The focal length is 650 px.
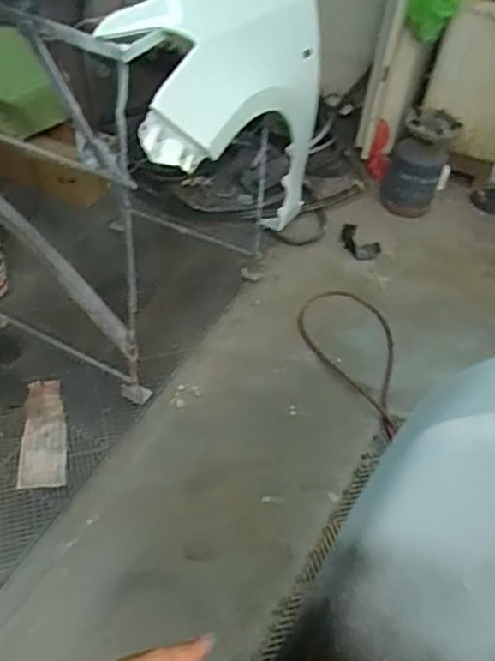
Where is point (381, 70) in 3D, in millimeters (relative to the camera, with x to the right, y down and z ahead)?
(502, -972, 2408)

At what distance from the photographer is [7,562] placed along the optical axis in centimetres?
145.8

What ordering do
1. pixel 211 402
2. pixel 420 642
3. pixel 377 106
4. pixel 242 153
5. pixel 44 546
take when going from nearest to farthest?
pixel 420 642
pixel 44 546
pixel 211 402
pixel 242 153
pixel 377 106

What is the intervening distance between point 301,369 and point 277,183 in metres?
0.631

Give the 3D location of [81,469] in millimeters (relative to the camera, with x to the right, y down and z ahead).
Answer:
(-413, 345, 1619)

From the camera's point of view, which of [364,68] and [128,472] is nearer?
[128,472]

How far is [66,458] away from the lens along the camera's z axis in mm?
1648

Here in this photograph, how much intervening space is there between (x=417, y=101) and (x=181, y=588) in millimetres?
1970

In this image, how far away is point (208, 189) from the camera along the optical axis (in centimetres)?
239.3

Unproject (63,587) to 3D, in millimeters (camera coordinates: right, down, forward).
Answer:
(-407, 569, 1447)

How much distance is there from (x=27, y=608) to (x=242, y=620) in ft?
1.542

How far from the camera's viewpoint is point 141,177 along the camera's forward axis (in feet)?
7.210

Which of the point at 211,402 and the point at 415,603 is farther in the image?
the point at 211,402

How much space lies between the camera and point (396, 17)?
221.3 centimetres

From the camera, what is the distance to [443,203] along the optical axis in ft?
8.600

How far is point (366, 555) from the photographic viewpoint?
2.004 feet

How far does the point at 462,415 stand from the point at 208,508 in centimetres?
102.5

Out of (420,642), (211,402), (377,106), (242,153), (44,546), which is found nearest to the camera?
(420,642)

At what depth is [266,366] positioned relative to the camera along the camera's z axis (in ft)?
6.471

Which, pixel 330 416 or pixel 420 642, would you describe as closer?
pixel 420 642

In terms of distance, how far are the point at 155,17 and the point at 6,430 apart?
1098mm

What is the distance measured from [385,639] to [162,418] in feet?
4.090

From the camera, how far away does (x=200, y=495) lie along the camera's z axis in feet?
5.356
